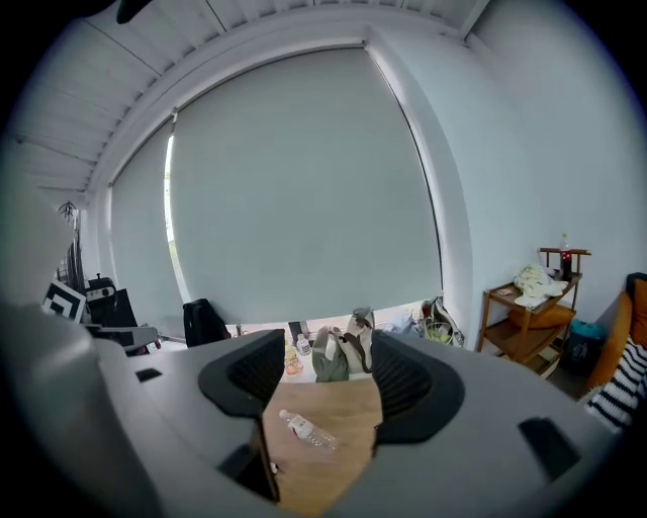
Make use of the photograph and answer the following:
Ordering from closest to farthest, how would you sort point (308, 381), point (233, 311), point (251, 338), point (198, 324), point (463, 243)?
point (251, 338) < point (463, 243) < point (308, 381) < point (198, 324) < point (233, 311)

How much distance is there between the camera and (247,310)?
846mm

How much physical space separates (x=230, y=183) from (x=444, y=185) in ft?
3.74

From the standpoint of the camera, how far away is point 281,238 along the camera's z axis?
0.77 m

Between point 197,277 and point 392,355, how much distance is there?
47.75 inches

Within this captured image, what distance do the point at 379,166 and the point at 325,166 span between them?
0.912 ft

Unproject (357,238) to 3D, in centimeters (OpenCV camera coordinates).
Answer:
(14.5, -10.6, 73.8)

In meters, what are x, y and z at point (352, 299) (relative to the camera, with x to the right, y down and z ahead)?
(0.128, 0.212, 0.780)

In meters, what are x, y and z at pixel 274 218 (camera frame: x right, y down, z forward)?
(-0.279, -0.218, 0.757)

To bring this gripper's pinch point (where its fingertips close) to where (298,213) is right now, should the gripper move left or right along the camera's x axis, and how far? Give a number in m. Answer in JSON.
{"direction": "left", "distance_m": 0.140}

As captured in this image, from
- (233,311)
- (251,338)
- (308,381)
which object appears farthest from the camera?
(233,311)

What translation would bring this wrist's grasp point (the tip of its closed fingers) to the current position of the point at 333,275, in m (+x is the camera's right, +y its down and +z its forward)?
(0.034, 0.029, 0.664)

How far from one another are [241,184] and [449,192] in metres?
1.08

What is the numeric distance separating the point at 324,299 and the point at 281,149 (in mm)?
851

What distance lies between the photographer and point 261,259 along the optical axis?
792 millimetres

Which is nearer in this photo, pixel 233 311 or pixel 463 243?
pixel 463 243

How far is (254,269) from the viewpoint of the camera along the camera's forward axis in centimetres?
80.4

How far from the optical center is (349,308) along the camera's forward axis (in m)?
0.79

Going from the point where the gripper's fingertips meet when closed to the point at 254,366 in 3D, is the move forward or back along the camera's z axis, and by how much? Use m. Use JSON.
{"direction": "back", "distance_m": 0.046}

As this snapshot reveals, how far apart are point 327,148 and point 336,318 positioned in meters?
0.91

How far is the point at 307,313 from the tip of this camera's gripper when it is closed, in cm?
75.3

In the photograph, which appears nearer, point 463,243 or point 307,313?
point 463,243

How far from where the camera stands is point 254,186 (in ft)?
2.44

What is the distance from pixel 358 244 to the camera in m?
0.74

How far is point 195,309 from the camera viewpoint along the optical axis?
699 mm

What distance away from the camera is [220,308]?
0.86 meters
